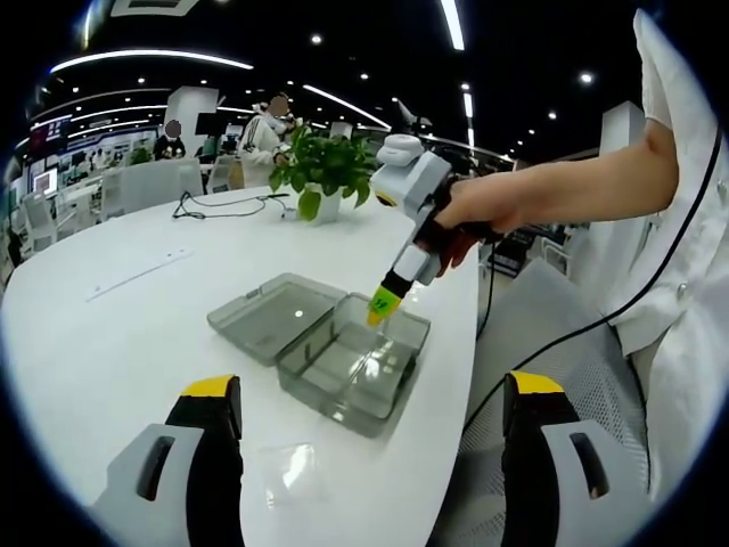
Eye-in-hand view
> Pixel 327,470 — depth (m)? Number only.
0.15
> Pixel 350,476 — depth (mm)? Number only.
145
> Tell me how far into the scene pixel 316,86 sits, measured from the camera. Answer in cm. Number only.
379
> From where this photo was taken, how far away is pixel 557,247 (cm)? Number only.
189
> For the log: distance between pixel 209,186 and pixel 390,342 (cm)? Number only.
313
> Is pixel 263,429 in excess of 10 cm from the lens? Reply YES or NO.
YES
